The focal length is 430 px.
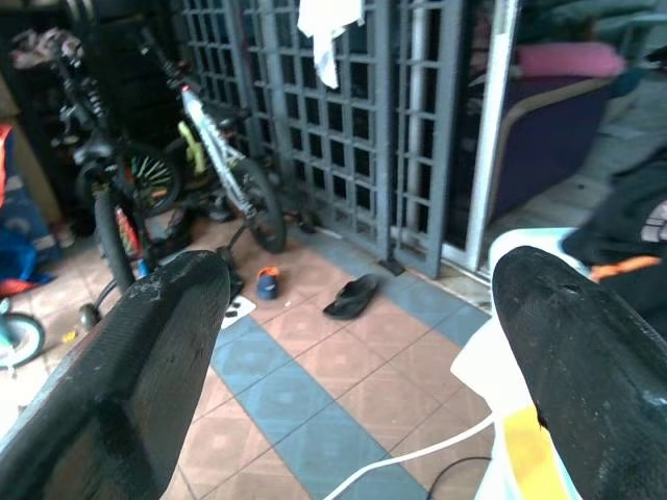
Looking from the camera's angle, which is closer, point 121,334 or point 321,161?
point 121,334

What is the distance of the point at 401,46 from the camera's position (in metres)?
1.127

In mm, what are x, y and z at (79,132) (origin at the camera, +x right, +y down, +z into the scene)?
(-806, -358, 1325)

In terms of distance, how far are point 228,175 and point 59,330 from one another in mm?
737

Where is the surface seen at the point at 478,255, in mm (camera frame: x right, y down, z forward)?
(442, 26, 1332)

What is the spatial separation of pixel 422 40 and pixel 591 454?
1178 millimetres

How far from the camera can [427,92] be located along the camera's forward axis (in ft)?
3.763

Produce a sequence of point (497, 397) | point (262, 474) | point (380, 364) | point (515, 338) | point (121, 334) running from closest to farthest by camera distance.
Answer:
point (121, 334) → point (515, 338) → point (497, 397) → point (262, 474) → point (380, 364)

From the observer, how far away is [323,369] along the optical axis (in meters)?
1.122

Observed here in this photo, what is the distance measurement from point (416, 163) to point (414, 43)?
323mm

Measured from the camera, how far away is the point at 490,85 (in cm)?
112.0

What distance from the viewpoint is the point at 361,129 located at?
1.356 meters

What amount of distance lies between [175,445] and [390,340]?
1149 millimetres

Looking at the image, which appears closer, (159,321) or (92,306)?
(159,321)

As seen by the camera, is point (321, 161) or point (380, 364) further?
point (321, 161)

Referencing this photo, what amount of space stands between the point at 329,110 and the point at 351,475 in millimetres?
1080

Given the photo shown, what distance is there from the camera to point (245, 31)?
1598 mm

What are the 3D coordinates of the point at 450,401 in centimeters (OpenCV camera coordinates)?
(27.2, 37.1, 101.9)

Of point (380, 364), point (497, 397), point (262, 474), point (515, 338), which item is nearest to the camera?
point (515, 338)

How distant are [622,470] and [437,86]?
3.721 ft

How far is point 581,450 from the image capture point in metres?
0.071

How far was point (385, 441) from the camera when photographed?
3.118 feet

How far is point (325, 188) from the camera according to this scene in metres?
1.592
